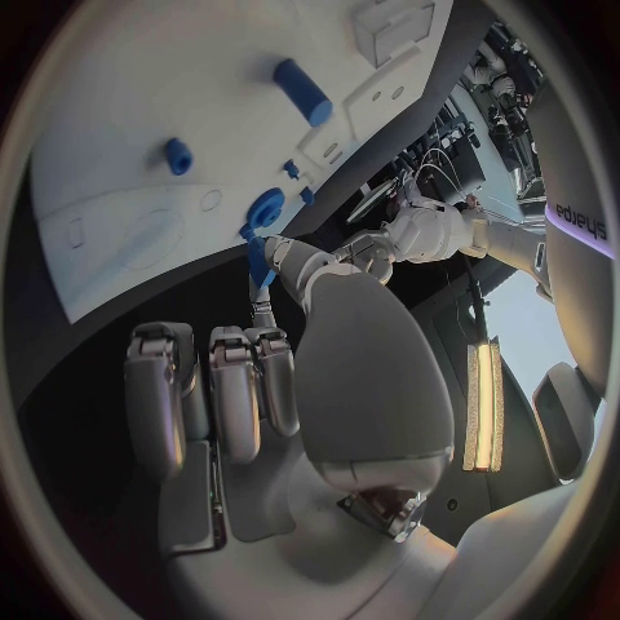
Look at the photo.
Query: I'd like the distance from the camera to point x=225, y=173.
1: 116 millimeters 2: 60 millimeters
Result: 1
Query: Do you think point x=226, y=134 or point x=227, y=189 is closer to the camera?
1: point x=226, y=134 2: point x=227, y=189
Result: 1
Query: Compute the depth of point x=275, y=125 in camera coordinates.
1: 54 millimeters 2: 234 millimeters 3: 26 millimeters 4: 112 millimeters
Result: 4
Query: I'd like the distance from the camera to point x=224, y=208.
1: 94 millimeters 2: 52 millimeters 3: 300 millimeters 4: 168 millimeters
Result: 4
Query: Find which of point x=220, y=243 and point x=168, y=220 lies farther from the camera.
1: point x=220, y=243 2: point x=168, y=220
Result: 1
